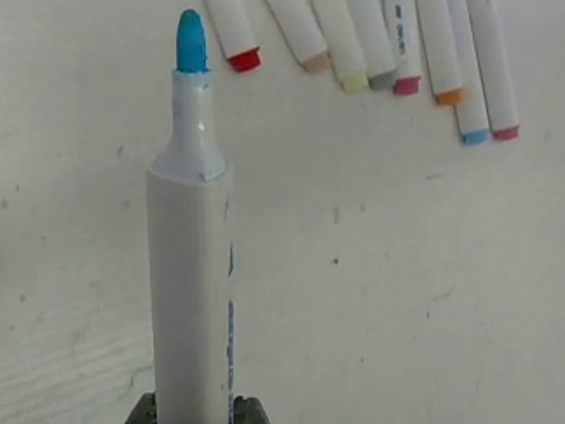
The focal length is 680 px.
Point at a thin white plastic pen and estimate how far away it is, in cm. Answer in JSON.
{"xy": [192, 273], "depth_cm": 9.1}
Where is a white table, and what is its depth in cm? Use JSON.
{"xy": [35, 362], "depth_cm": 22.8}
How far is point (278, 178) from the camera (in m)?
0.27
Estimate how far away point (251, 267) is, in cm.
27.2
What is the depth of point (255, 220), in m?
0.27
